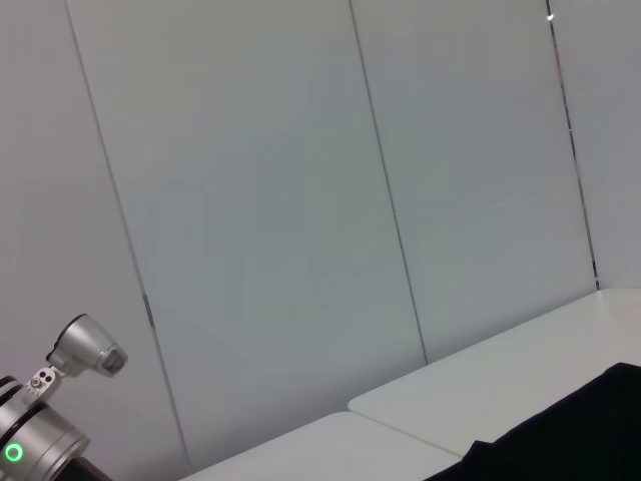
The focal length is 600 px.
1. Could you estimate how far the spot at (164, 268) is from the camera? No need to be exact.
It's about 32in away.
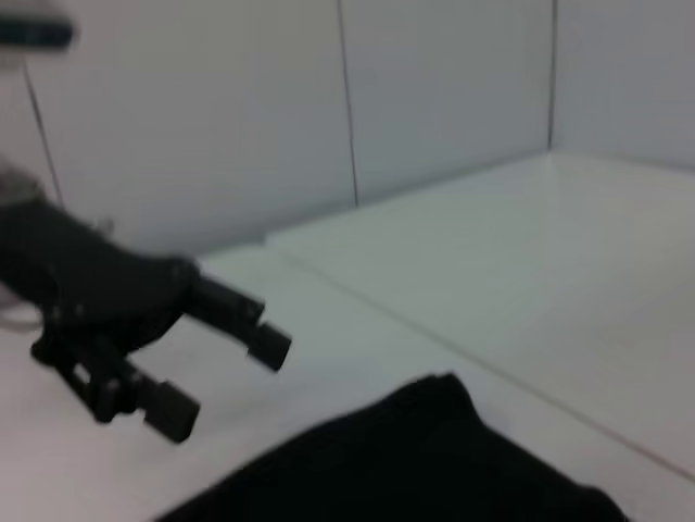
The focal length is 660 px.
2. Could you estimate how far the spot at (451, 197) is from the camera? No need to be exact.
It's about 38in away.
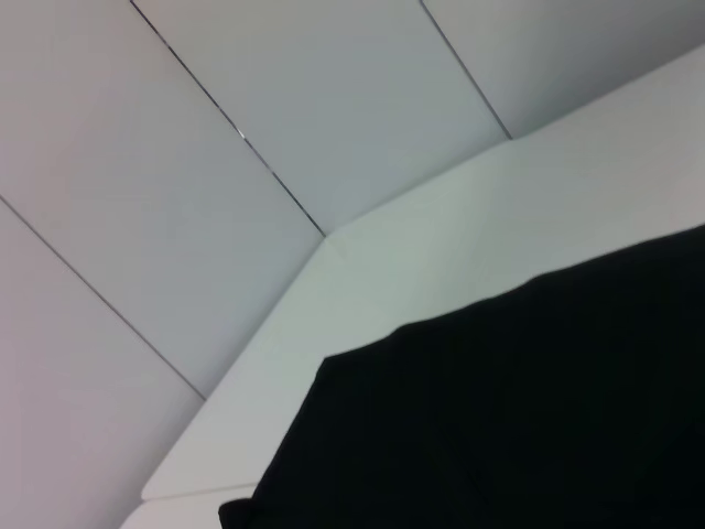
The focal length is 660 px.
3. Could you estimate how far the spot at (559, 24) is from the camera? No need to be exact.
It's about 35in away.
